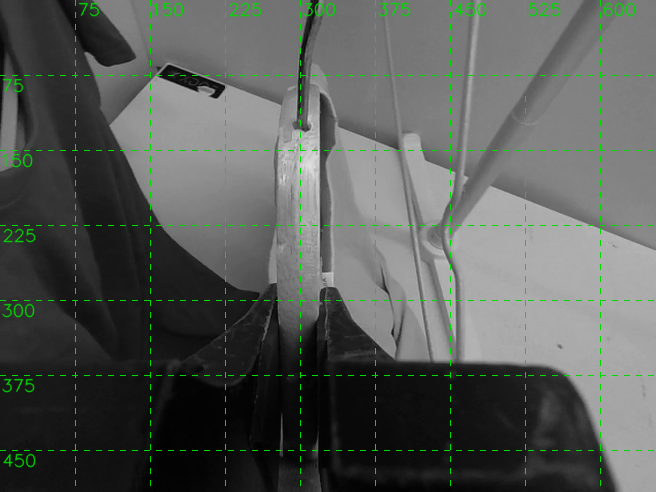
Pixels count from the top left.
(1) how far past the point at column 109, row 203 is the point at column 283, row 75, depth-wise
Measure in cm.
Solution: 28.6 cm
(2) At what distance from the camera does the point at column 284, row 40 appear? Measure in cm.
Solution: 57.7 cm
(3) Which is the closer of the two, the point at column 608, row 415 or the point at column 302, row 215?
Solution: the point at column 302, row 215
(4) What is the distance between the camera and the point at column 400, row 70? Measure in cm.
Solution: 54.9 cm
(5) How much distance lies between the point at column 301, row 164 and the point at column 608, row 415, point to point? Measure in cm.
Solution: 57.0 cm
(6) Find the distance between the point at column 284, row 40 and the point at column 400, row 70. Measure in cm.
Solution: 17.3 cm
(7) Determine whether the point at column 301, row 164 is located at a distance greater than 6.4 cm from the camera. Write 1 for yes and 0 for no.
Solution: 1
